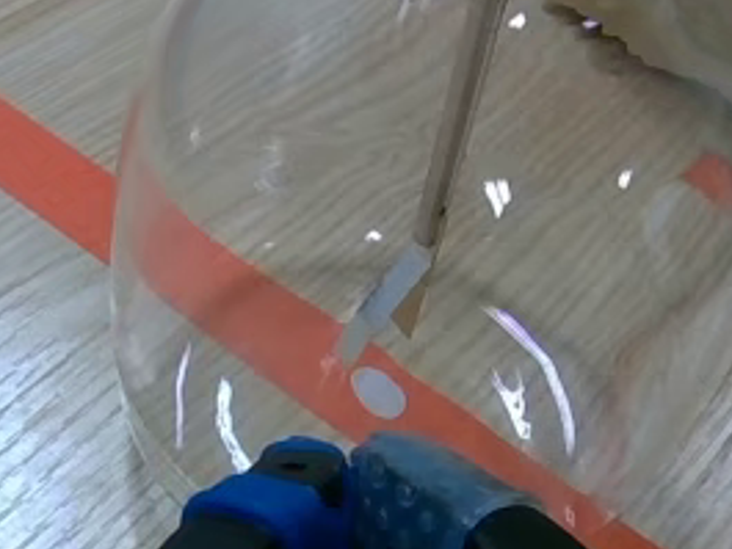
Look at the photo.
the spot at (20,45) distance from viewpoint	261 millimetres
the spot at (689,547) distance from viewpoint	194 millimetres
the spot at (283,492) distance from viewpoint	108 millimetres
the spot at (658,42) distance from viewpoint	130 millimetres
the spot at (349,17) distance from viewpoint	125 millimetres
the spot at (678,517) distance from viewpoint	198 millimetres
